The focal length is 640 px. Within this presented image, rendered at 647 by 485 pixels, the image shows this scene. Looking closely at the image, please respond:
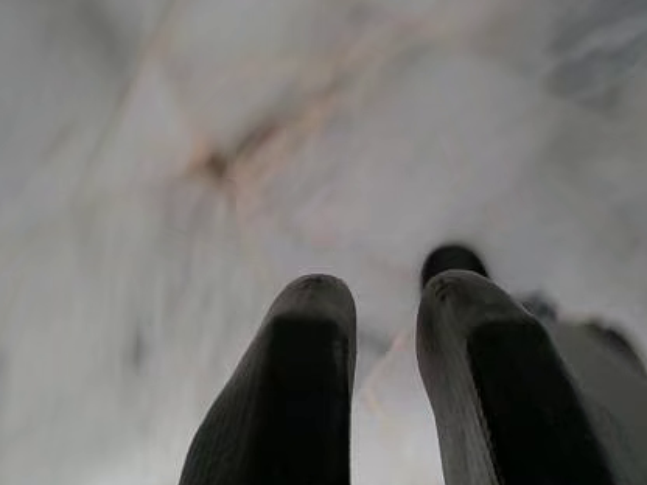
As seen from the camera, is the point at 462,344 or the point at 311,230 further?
the point at 311,230

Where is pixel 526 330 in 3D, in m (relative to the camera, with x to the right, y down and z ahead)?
(0.024, 0.010, 0.073)

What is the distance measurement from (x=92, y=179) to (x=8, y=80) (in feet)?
0.70

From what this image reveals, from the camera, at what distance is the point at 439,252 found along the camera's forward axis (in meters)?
0.66

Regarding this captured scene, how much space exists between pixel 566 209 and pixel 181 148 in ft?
1.36

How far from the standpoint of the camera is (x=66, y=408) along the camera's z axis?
719 millimetres

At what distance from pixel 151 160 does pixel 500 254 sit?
39.0 cm

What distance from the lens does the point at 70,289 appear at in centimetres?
71.8

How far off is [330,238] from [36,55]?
452 millimetres

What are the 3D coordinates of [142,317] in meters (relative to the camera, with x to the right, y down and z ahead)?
(-0.200, 0.083, 0.704)

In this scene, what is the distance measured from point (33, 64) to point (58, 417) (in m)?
0.43

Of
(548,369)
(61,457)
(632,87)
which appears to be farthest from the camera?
(61,457)

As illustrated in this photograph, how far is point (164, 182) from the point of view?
70.1 centimetres

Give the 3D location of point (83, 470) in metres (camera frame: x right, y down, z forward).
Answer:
(-0.272, 0.258, 0.718)

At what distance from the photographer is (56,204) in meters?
0.73

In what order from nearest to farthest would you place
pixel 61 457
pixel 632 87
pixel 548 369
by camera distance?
pixel 548 369 → pixel 632 87 → pixel 61 457

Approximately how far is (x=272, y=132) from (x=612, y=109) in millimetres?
354

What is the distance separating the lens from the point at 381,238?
669 mm

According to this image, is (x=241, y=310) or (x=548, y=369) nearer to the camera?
(x=548, y=369)

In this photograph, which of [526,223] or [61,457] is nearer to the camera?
[526,223]

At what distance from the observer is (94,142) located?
72.7cm

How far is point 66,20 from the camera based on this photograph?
31.28 inches

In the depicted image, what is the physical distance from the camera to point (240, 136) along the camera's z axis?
2.261ft
